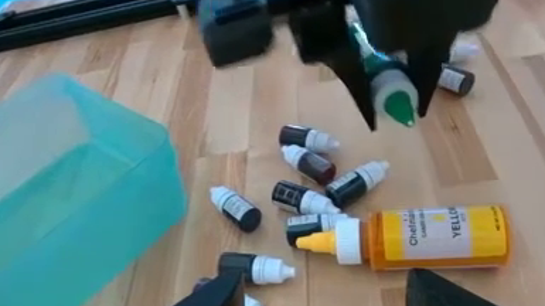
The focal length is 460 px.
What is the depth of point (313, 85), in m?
0.422
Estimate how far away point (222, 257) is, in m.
0.289
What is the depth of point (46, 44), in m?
0.608
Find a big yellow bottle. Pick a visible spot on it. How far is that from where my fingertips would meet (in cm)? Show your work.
Where the fingertips would meet: at (328, 292), depth ≈ 11.0 cm
Big yellow bottle: at (445, 237), depth ≈ 25.0 cm
Ahead = object depth − fingertip depth = 25.0 − 11.0 = 14.0 cm
Right of the fingertips ≈ 7.7 cm
Down from the fingertips ≈ -0.5 cm
Distance = √(ahead² + right² + down²) = √(14.0² + 7.7² + (-0.5)²) = 16.0 cm
